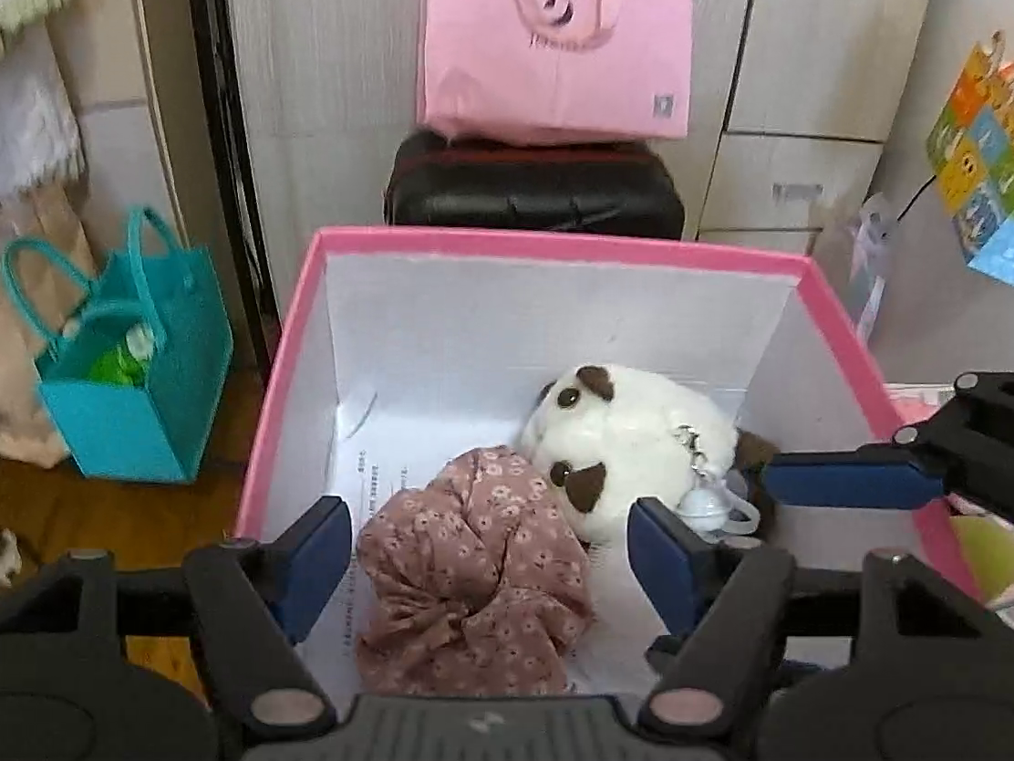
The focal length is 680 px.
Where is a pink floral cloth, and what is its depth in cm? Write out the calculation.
Pixel: (476, 568)
Endpoints: (366, 571), (587, 571)
Size in the image = 587 − 366 = 221 px
True size ≈ 7.9 cm
Distance from the camera = focal length × true size / size in the image = 680 × 7.9 / 221 = 24.3 cm
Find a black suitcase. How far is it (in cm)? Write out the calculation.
Pixel: (471, 182)
Endpoints: (390, 177), (676, 191)
Size in the image = √((676 − 390)² + (191 − 177)²) = 286 px
True size ≈ 34.7 cm
Distance from the camera = focal length × true size / size in the image = 680 × 34.7 / 286 = 82.5 cm
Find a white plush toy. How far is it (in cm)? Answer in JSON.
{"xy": [613, 436], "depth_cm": 24.6}
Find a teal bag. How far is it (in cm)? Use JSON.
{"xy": [121, 432], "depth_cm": 76.7}
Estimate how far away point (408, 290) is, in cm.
27.0
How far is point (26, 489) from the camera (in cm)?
101.2
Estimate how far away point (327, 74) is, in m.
0.828
